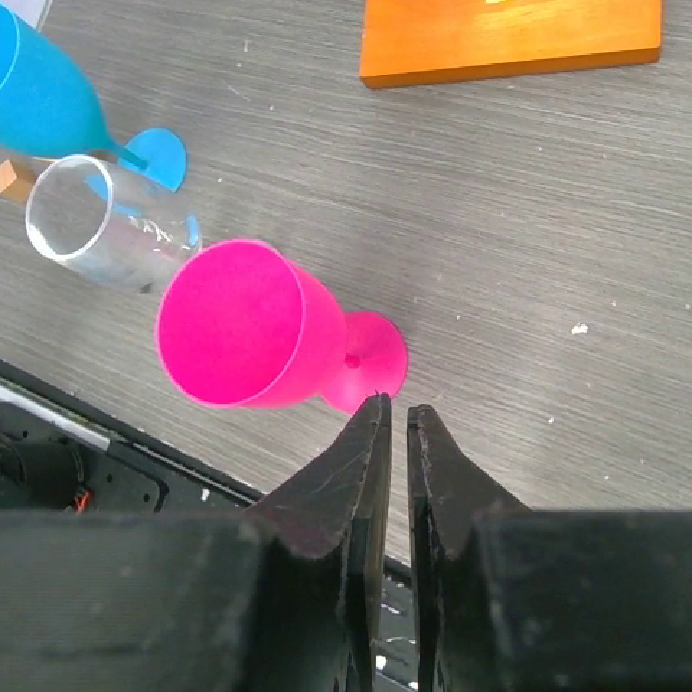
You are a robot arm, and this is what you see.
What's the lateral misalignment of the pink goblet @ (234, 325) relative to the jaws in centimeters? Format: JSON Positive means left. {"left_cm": 9.5}
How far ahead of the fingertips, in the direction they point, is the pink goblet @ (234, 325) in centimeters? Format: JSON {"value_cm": 14.9}
